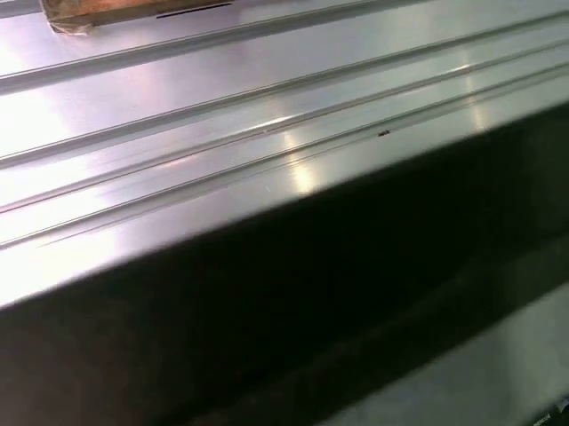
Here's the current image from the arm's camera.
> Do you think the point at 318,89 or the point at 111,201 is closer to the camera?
the point at 111,201
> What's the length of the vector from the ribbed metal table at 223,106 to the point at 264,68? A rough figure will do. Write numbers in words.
three centimetres
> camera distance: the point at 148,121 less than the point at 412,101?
yes
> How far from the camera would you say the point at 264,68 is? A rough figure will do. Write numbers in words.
twenty-one centimetres
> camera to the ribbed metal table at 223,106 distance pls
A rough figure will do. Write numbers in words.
twenty centimetres
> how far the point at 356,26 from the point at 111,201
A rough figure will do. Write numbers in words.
eighteen centimetres
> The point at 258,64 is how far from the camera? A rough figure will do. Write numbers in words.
twenty-one centimetres
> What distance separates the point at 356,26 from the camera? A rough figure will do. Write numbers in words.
twenty-three centimetres
